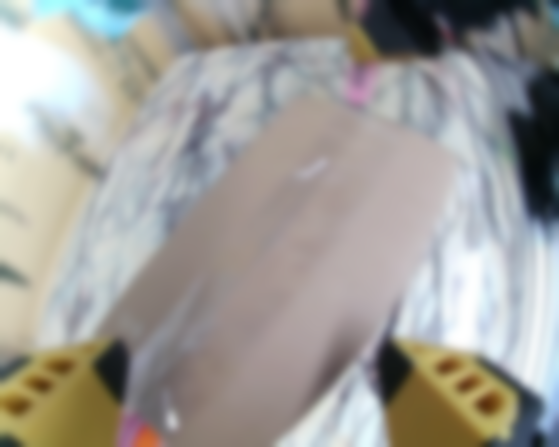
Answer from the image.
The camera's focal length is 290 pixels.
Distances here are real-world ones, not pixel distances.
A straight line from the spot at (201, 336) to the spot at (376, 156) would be 13.5 cm long.
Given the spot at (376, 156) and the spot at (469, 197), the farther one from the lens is the spot at (469, 197).
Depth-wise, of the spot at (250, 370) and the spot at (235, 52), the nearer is the spot at (250, 370).
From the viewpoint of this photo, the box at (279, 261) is 14.3 cm away.
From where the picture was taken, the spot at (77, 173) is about 49.8 cm away.
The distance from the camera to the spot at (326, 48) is 48.1 cm.
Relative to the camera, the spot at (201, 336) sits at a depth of 13.8 cm.
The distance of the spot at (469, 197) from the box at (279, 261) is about 28.5 cm.
